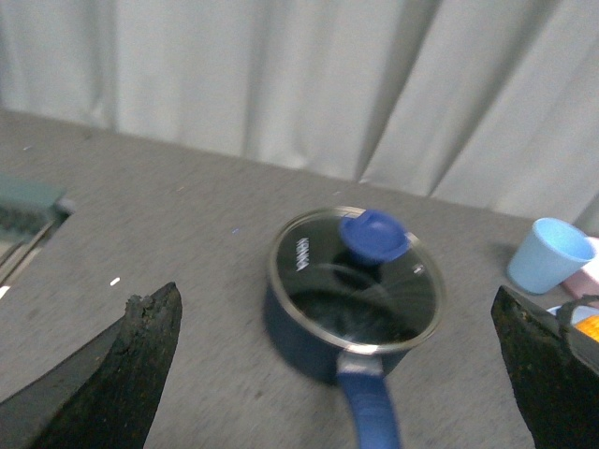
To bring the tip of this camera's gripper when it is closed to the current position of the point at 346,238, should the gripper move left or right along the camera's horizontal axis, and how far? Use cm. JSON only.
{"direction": "right", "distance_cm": 3.0}

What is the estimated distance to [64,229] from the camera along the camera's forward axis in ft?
1.438

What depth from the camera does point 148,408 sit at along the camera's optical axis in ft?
0.274

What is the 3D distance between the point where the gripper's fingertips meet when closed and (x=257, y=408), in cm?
26.9

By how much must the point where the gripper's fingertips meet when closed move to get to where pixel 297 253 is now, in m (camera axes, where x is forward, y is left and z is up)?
(0.255, 0.012, -0.003)

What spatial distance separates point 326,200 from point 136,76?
0.334 m

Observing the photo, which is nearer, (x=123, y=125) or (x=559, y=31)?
(x=559, y=31)

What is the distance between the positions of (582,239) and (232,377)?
475 millimetres

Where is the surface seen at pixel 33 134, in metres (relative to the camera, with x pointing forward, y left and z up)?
(0.559, 0.402, 0.145)

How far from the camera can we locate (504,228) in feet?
2.041

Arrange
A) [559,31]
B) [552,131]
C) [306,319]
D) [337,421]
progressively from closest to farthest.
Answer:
[306,319] → [337,421] → [559,31] → [552,131]

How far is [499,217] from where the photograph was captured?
0.646 meters

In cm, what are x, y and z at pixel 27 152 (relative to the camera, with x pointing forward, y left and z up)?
(52.7, 38.7, 11.2)

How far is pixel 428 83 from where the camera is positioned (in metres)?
0.505

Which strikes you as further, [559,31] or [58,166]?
[58,166]

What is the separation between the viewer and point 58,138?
561mm

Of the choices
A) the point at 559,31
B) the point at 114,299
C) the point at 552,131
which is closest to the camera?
the point at 114,299

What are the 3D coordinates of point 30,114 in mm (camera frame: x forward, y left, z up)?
(593, 431, 186)

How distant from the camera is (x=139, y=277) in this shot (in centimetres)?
40.6

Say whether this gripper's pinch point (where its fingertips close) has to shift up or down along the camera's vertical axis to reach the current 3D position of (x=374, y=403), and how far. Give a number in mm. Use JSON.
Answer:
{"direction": "down", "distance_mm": 102}

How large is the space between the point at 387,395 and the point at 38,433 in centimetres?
24.9

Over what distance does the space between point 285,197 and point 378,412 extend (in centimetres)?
36.3

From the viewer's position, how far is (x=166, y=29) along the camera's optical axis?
493 millimetres

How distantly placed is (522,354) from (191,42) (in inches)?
21.15

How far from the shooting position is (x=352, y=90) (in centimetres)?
52.1

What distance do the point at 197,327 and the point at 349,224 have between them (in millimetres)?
185

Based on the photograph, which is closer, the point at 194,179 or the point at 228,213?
the point at 228,213
